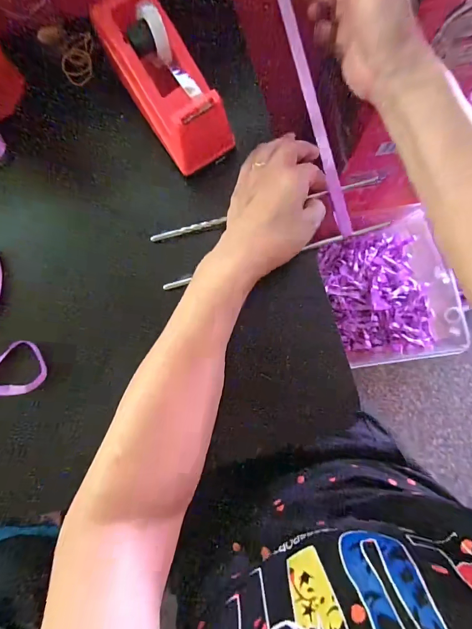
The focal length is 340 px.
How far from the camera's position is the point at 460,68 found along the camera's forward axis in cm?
34.0

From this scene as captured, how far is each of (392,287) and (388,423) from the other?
51.3 cm

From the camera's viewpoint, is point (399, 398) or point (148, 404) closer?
point (148, 404)

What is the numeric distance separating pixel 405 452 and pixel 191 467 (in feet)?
3.300

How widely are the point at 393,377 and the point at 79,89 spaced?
1049mm

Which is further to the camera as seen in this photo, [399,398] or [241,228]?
[399,398]

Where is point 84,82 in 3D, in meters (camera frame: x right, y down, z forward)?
(-0.171, -0.261, 0.377)

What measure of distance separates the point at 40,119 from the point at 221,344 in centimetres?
33.8

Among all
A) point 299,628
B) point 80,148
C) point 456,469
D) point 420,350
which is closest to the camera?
point 299,628

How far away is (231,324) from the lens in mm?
278

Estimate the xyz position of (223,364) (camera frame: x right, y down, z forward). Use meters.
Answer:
(-0.011, 0.042, 0.285)

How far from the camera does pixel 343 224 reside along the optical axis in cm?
31.4

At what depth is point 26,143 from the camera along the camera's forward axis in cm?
38.0

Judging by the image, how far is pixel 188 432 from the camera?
26.1 cm

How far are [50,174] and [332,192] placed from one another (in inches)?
12.83

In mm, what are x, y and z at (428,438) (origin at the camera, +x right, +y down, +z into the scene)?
(582, 375, 1034)

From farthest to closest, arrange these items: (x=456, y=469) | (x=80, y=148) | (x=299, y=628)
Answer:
(x=456, y=469), (x=80, y=148), (x=299, y=628)

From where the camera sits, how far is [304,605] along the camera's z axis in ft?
0.767

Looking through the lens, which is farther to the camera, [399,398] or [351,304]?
[399,398]

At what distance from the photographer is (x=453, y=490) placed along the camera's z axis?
1.011 meters

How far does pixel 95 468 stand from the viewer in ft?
0.820

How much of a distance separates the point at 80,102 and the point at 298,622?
52.2cm

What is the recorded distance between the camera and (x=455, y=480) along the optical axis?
1.007 m
